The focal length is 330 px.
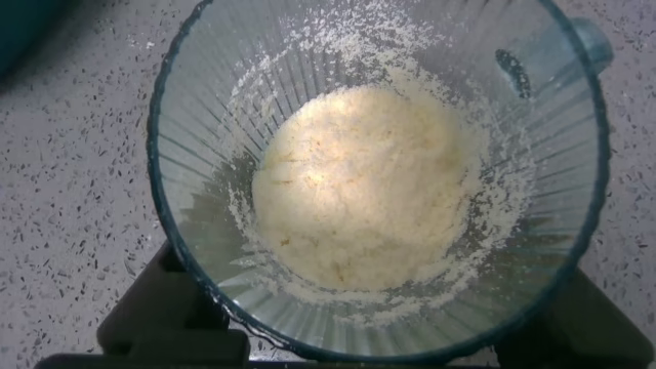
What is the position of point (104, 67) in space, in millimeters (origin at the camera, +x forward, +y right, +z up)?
(192, -129, 70)

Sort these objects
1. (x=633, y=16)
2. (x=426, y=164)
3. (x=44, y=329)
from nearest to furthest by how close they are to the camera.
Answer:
1. (x=426, y=164)
2. (x=44, y=329)
3. (x=633, y=16)

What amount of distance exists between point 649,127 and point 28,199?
326 mm

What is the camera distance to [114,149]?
0.589 feet

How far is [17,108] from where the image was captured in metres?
0.19

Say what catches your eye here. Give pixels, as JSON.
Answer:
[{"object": "cup", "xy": [205, 255]}]

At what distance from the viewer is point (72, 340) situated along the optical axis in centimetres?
15.8

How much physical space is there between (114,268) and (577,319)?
186 millimetres

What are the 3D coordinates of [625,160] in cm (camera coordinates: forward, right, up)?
(16.5, 15.1, 1.4)

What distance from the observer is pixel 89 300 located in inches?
6.37

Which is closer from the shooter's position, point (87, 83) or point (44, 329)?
point (44, 329)

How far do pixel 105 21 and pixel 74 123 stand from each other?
0.220ft

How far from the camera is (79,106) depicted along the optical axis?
0.19m

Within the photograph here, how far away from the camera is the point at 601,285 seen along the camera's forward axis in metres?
0.15

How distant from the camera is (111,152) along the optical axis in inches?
7.06

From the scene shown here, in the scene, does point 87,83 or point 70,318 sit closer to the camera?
point 70,318

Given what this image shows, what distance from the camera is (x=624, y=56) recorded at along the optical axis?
17.8 centimetres
